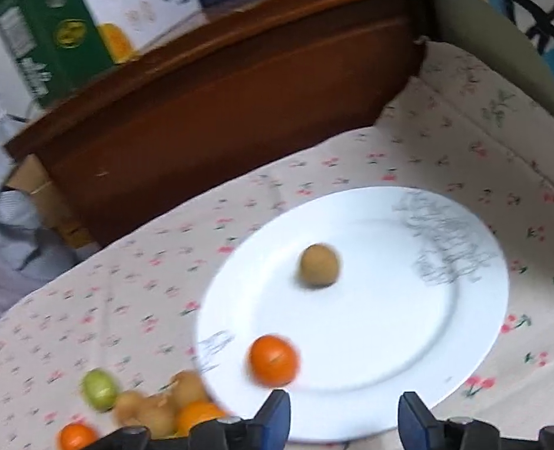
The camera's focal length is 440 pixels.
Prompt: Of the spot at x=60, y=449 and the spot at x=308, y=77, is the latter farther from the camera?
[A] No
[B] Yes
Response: [B]

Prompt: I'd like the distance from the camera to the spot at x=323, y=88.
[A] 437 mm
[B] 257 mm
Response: [A]

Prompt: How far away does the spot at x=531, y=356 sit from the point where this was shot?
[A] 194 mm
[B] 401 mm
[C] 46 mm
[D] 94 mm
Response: [A]

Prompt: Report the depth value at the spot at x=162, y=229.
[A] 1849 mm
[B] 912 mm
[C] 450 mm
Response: [C]

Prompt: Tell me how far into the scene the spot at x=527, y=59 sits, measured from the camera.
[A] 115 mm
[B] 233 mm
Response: [B]

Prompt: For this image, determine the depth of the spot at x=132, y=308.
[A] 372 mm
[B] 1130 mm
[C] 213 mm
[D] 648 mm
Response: [A]

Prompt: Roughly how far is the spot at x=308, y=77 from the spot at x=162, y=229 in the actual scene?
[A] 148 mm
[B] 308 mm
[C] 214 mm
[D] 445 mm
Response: [C]

